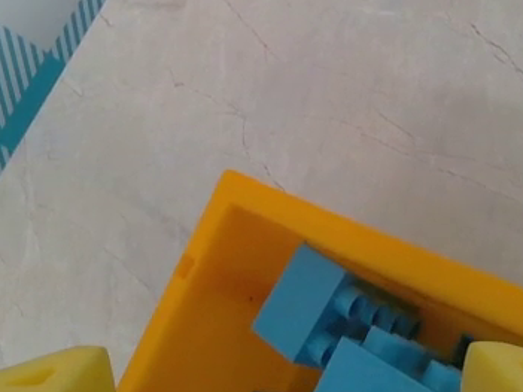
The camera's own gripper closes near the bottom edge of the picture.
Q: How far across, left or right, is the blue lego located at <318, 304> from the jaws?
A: Estimate: 11 millimeters to the right.
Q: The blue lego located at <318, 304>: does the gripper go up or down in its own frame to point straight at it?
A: Shift down.
